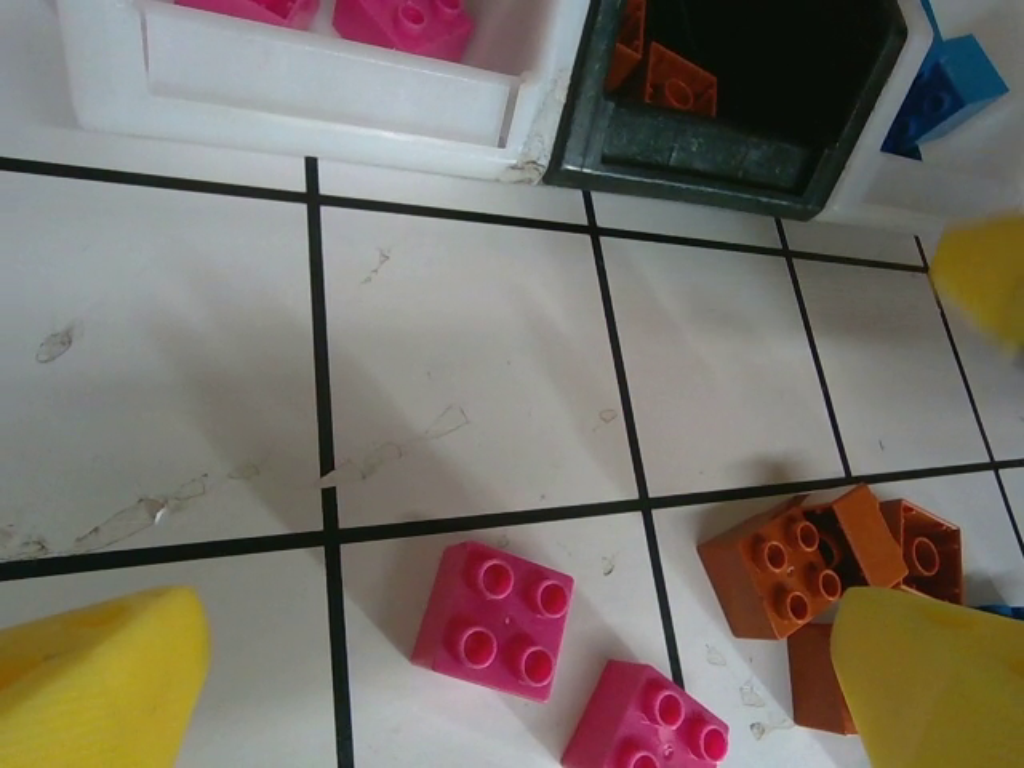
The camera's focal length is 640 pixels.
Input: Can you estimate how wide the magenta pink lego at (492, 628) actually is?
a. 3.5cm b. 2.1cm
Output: a
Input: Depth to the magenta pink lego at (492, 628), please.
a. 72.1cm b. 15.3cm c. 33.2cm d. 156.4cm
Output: b
